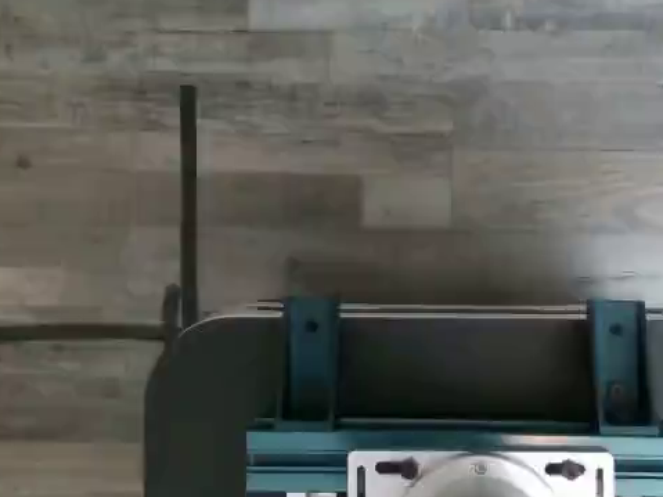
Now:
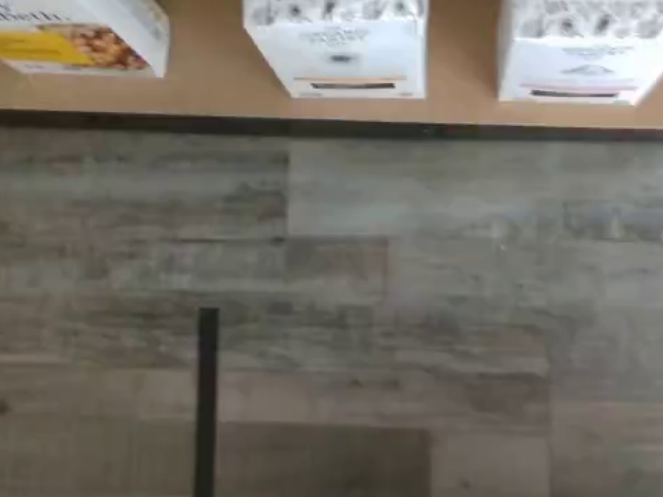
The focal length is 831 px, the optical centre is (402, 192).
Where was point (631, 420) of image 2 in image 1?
[514, 165]
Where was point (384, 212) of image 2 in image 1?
[325, 8]
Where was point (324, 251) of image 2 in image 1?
[278, 40]
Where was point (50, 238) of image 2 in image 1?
[56, 29]
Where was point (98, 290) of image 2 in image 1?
[98, 70]
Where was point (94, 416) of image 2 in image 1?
[101, 168]
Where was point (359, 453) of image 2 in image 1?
[308, 193]
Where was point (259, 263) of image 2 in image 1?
[226, 49]
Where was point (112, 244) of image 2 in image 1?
[107, 34]
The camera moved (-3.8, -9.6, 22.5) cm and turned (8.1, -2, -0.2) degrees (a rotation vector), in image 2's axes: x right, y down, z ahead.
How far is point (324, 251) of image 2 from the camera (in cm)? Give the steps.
In image 1: (278, 40)
Lens distortion: small
Corrected for the turn = (278, 40) rotated by (-8.1, 2, 0.2) degrees = (310, 159)
Shift in y = 159 - 251 = -92 px
Pixels from centre = 159 - 192 = -33 px
Depth = (focal length * move down - pixels from centre * move ahead) / shift = (831 * (-9.6) - (-33) * 22.5) / (-92) = (-7977.6 - (-742.5)) / (-92) = -7235.1 / (-92) = 78.6 cm
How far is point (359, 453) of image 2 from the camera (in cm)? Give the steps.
In image 1: (308, 193)
Lens distortion: small
Corrected for the turn = (308, 193) rotated by (-8.1, 2, 0.2) degrees = (336, 311)
Shift in y = 311 - 453 = -142 px
Pixels from centre = 311 - 192 = 119 px
Depth = (focal length * move down - pixels from centre * move ahead) / shift = (831 * (-9.6) - 119 * 22.5) / (-142) = (-7977.6 - 2677.5) / (-142) = -10655.1 / (-142) = 75.0 cm
